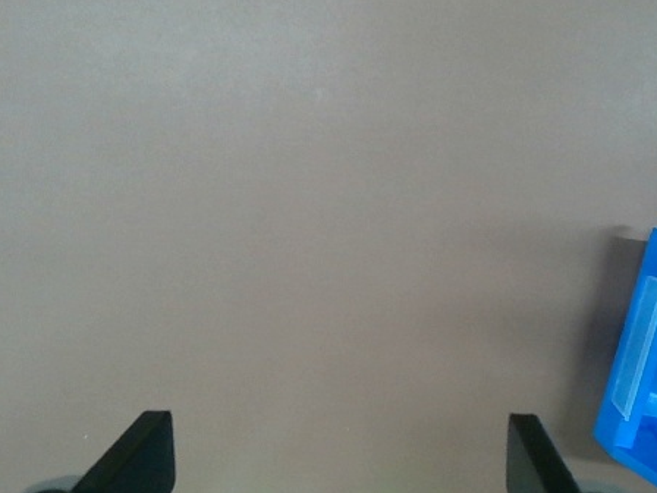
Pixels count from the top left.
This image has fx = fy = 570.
Q: Straight-line distance, the point at [651, 354] to the point at [68, 476] in mm?
A: Around 716 millimeters.
Q: Give me the range from the camera to the point at [512, 0]. Report lengths in mm.
A: Around 569 millimeters.
Q: Checking: how far is the point at [379, 317] from my camera right now in mm?
A: Around 660 millimeters.
Q: Determine whether the point at [107, 166] is located at a distance greater than 280 millimeters from the camera. Answer yes or no.
A: Yes.
Q: The point at [68, 476] — depth in mm?
A: Around 760 millimeters.
